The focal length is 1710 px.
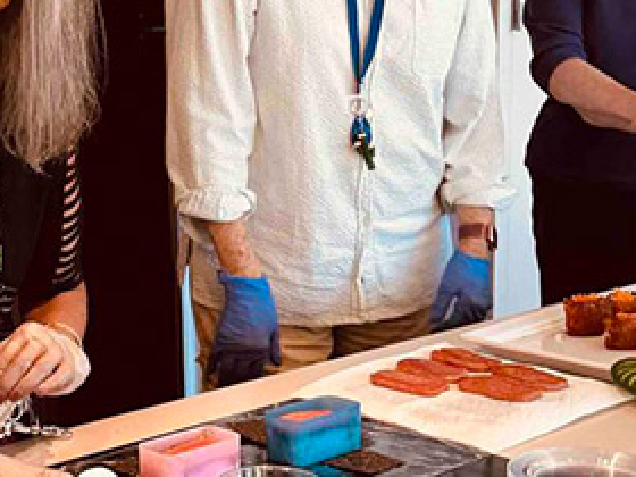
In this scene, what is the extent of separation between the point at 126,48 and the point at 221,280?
148 cm

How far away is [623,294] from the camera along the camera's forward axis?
2.47 meters

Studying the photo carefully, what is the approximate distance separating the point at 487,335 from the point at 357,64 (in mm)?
541

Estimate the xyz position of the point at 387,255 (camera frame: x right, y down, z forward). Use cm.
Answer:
(11, 3, 280)

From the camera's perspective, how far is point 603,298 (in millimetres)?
2465

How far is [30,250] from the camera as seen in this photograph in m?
2.09

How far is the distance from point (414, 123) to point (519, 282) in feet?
6.42

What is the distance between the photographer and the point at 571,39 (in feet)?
10.1

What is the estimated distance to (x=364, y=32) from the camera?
274 centimetres

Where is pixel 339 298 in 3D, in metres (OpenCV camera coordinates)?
(0.03, 0.10, 2.77)

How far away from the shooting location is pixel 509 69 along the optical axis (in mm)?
4547

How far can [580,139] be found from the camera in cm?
313

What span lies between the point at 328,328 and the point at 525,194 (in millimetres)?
1971

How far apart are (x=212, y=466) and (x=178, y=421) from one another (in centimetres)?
25

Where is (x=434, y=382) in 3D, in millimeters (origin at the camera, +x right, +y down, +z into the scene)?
(144, 180, 2174)

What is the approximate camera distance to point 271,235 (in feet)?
9.12

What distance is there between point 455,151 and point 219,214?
17.9 inches

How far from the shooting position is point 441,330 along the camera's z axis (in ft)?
8.98
